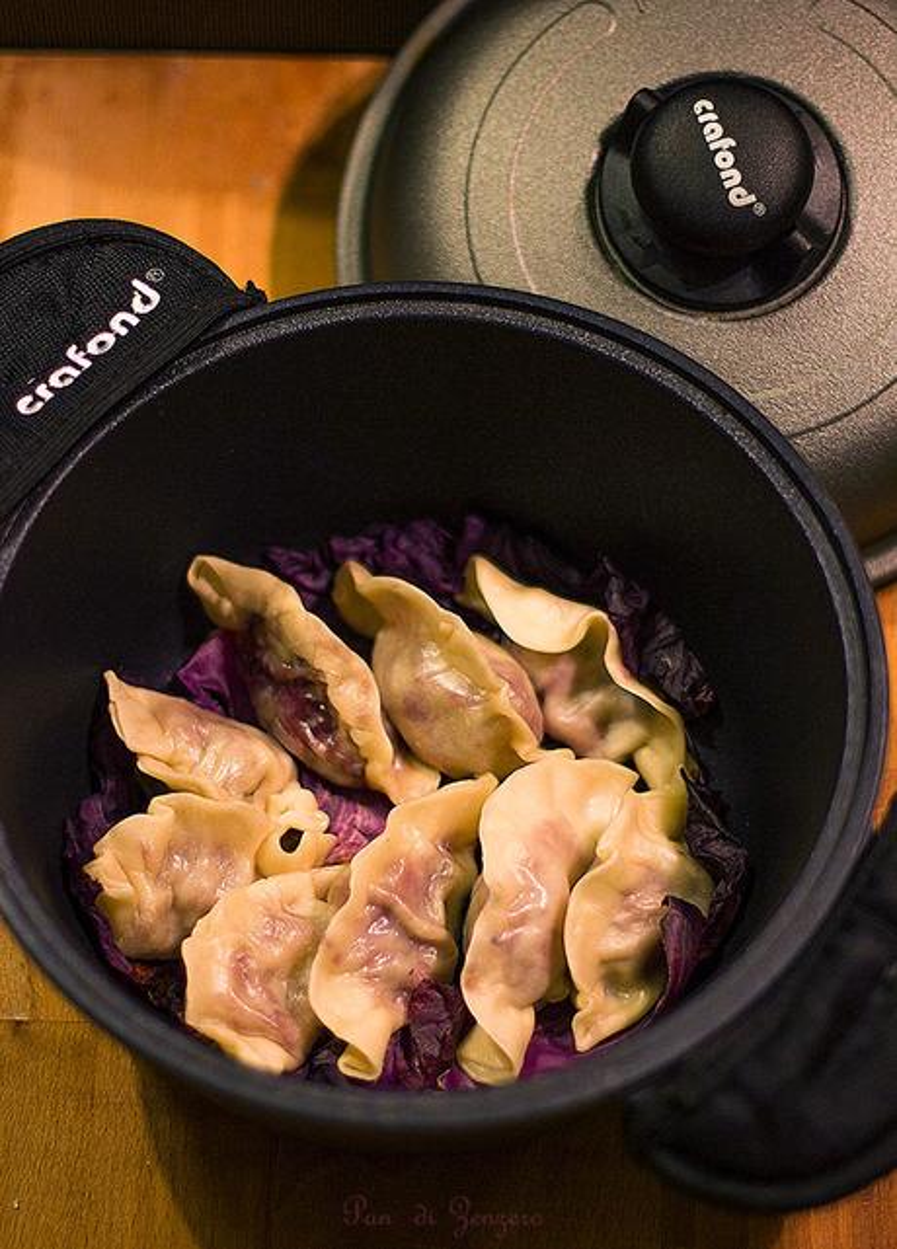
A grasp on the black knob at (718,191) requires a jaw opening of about 2.8 inches.
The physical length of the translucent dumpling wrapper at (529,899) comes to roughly 3.6 inches.
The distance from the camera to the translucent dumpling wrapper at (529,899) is 24.5 inches.
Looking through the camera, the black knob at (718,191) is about 25.0 inches away.
